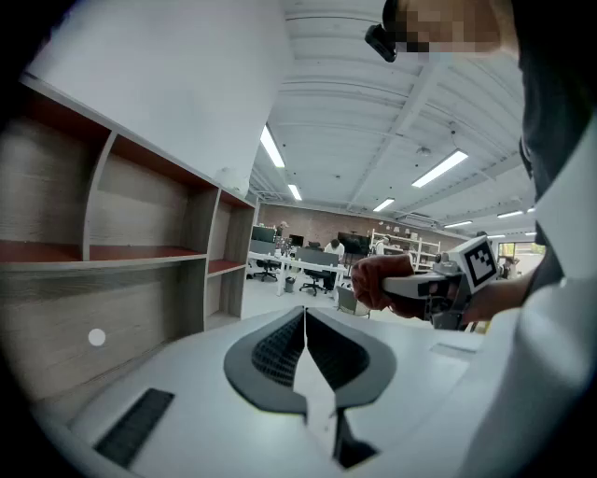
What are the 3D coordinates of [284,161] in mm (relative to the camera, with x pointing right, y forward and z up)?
(-311, 2434, 1447)

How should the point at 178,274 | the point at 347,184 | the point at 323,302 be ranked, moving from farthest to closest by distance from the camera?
the point at 347,184
the point at 323,302
the point at 178,274

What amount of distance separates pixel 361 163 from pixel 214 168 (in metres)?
3.053

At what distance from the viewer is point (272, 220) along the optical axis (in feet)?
18.238

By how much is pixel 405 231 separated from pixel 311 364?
5.719 m

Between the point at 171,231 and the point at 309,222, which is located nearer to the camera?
the point at 171,231

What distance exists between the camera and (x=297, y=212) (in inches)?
215.80

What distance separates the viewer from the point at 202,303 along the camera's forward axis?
1.248ft

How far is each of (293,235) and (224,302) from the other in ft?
15.219

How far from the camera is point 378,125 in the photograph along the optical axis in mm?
1556

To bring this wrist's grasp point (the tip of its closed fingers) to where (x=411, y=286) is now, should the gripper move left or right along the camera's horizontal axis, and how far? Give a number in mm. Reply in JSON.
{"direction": "right", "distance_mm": 153}

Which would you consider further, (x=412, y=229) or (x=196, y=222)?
(x=412, y=229)

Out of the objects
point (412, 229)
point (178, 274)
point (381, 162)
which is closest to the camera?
point (178, 274)

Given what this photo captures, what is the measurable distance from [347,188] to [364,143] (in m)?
1.982

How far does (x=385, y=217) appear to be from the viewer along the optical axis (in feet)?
16.275

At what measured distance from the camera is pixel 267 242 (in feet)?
9.277

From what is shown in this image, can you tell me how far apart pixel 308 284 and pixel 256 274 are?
4.752 feet

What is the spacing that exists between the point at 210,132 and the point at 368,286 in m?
0.688

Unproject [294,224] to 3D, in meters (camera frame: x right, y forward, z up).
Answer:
(-0.248, 5.437, 0.535)

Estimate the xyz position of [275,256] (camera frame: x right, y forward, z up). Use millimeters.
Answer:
(-503, 2787, -363)

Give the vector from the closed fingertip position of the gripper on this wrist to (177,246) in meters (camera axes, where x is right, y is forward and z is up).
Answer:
(-0.409, 0.264, 0.025)

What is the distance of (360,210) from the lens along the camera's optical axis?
511.5 centimetres

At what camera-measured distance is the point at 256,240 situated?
2.851 meters

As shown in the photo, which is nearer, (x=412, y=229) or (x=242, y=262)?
(x=242, y=262)

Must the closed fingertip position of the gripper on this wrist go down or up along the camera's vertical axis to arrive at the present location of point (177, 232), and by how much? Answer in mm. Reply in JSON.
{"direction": "up", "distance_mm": 71}

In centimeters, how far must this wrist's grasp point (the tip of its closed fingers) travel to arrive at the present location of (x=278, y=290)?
287.8

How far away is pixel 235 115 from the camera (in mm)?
493
